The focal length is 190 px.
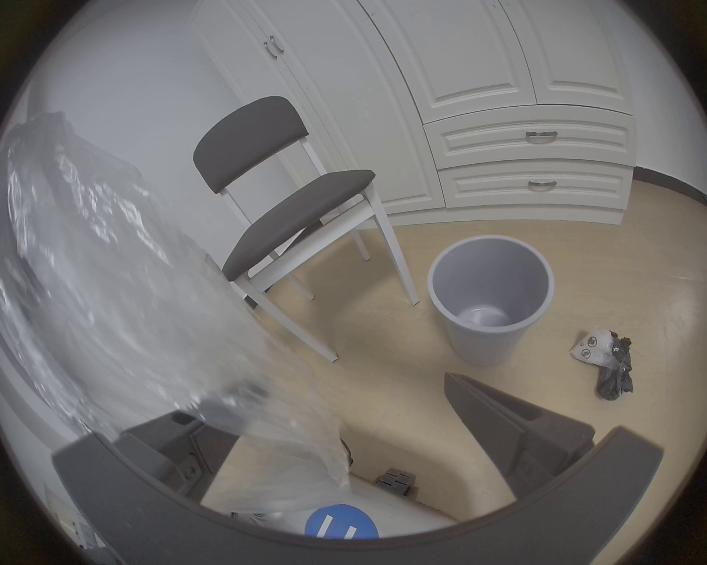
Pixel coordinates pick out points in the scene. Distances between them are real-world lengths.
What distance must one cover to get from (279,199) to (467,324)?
133.0 centimetres

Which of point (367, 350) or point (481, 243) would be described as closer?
point (481, 243)

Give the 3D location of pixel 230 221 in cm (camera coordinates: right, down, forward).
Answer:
(-72.3, -36.2, 97.2)

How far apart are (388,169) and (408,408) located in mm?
877

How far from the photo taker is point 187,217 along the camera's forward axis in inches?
30.70

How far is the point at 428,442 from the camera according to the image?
0.339 metres

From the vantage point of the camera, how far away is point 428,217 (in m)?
0.870

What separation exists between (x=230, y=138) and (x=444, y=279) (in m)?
0.764

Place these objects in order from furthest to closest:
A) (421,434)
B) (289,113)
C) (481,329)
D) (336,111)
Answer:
1. (336,111)
2. (289,113)
3. (421,434)
4. (481,329)

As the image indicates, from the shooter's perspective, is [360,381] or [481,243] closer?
[481,243]

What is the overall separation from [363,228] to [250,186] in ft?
2.519

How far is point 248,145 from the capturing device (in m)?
0.491

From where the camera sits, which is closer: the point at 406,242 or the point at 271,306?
the point at 271,306

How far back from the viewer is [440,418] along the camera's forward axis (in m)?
0.365

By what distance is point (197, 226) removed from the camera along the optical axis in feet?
2.715

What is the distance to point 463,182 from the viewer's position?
2.102 ft

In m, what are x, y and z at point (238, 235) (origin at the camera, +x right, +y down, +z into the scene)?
(-0.691, -0.284, 1.022)

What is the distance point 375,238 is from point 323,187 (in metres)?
0.615

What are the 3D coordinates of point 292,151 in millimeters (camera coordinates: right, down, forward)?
(-331, -707, 878)

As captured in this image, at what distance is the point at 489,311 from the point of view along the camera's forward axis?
46.4 cm

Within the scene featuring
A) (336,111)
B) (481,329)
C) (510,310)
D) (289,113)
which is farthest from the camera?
(336,111)

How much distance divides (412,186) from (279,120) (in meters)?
0.590

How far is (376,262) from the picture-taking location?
0.870m
